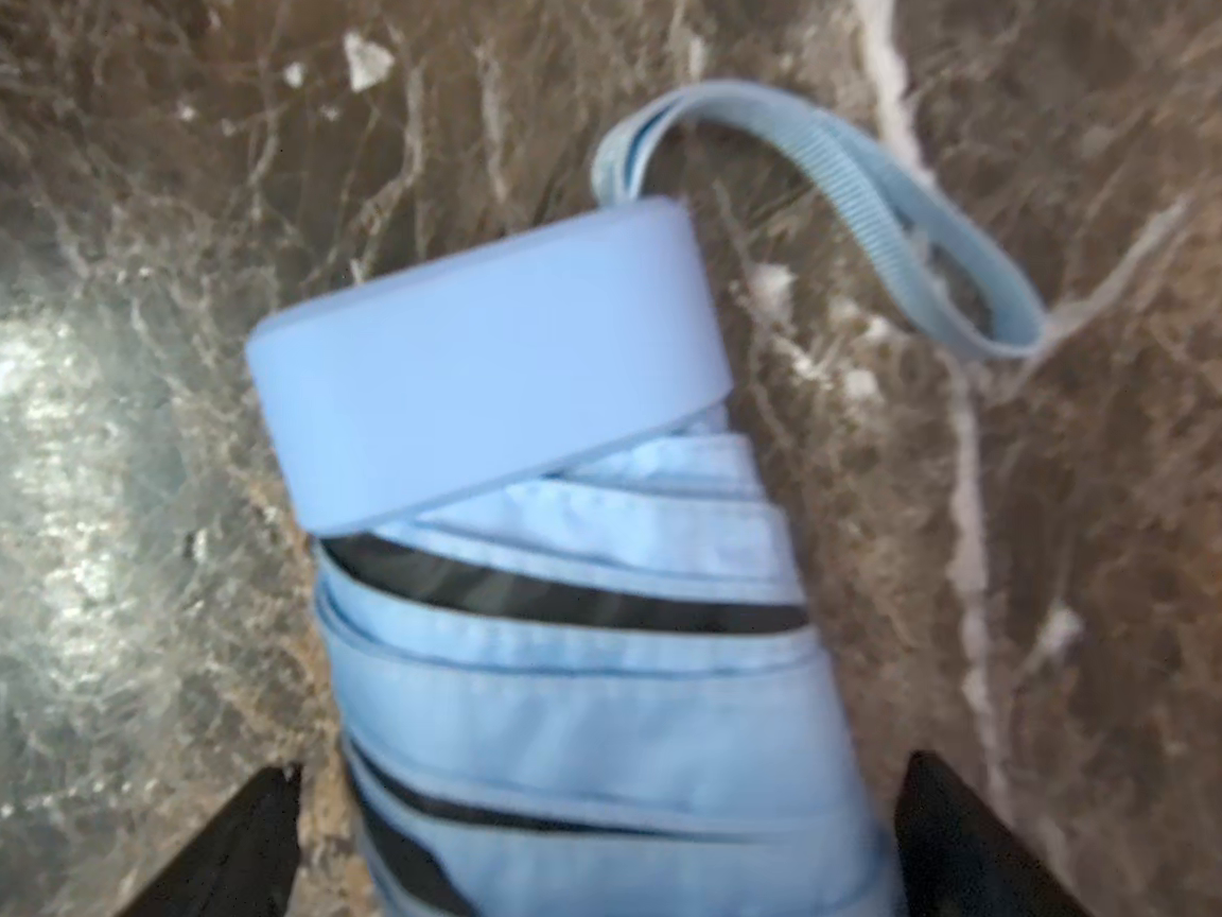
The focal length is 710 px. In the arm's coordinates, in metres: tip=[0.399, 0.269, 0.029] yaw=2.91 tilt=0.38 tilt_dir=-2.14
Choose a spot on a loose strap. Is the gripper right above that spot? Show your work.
Loose strap: pixel (1002, 316)
Spot straight below the gripper: (600, 816)
Error right in the picture: about 0.062 m
Error up in the picture: about 0.062 m
Picture right, in the arm's axes = (cos(yaw), sin(yaw)) = (cos(2.91), sin(2.91)) = (-0.973, 0.230)
Picture up, in the arm's axes = (-sin(yaw), cos(yaw)) = (-0.230, -0.973)
Move = error right * picture right + error up * picture up = 0.062 * (-0.973, 0.230) + 0.062 * (-0.230, -0.973) = (-0.075, -0.046) m
Target = tip + move = (0.399, 0.269) + (-0.075, -0.046) = (0.324, 0.223) m
Distance to move = sqrt((-0.075)^2 + (-0.046)^2) = 0.088 m
Lined up (within 0.02 m)? 0.088 >= 0.02, so no
